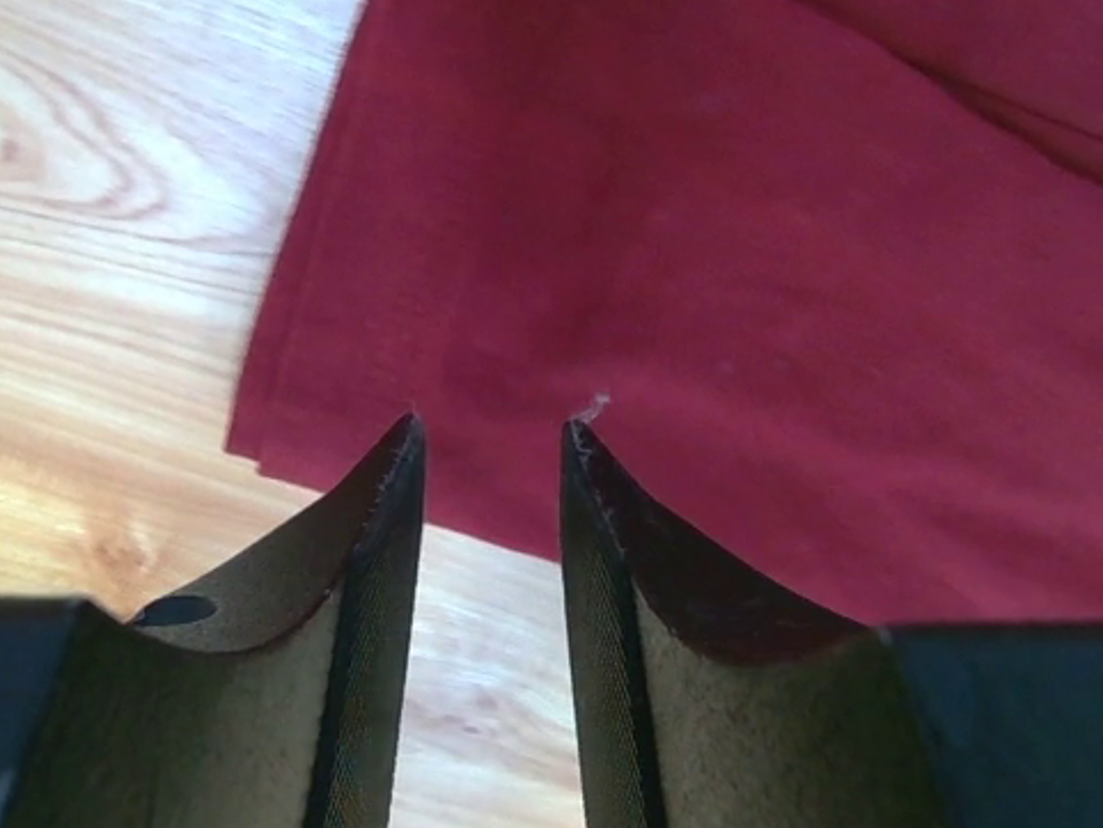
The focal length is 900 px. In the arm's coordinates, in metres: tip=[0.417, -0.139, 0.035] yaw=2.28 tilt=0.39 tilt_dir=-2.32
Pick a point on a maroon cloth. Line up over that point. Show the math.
Maroon cloth: pixel (769, 118)
Where the gripper would land: (496, 378)
Error right in the image ≈ 0.042 m
Error up in the image ≈ 0.051 m
Image right, in the arm's axes = (cos(yaw), sin(yaw)) = (cos(2.28), sin(2.28)) = (-0.651, 0.759)
Image up, in the arm's axes = (-sin(yaw), cos(yaw)) = (-0.759, -0.651)
Move = error right * image right + error up * image up = 0.042 * (-0.651, 0.759) + 0.051 * (-0.759, -0.651) = (-0.066, -0.001) m
New position = tip + move = (0.417, -0.139) + (-0.066, -0.001) = (0.351, -0.140) m
Distance to move = sqrt((-0.066)^2 + (-0.001)^2) = 0.066 m
Lined up already (within 0.02 m)? 0.066 >= 0.02, so no
